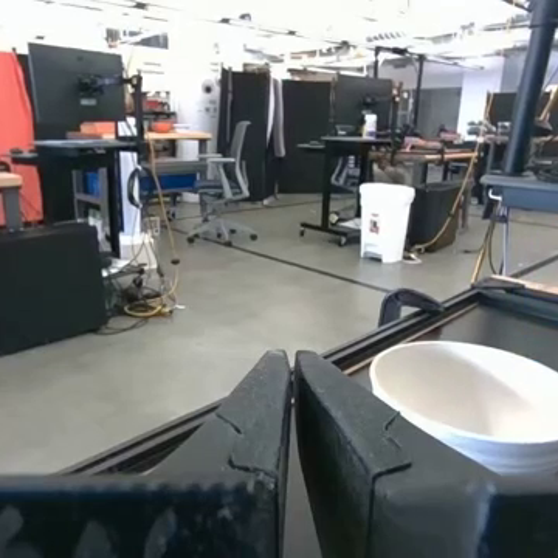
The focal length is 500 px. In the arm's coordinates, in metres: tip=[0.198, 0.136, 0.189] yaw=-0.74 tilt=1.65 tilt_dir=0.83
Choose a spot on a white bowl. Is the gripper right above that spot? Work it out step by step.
White bowl: pixel (484, 397)
Spot straight below the gripper: below the picture
Error right in the picture ~ 0.190 m
Error up in the picture ~ 0.272 m
Picture right, in the arm's axes = (cos(yaw), sin(yaw)) = (cos(-0.74), sin(-0.74)) = (0.738, -0.674)
Picture up, in the arm's axes = (-sin(yaw), cos(yaw)) = (0.674, 0.738)
Move = error right * picture right + error up * picture up = 0.190 * (0.738, -0.674) + 0.272 * (0.674, 0.738) = (0.324, 0.073) m
New position = tip + move = (0.198, 0.136) + (0.324, 0.073) = (0.522, 0.209) m
Length of the move = sqrt(0.324**2 + 0.073**2) = 0.332 m
Lined up (within 0.02 m)? 0.332 >= 0.02, so no
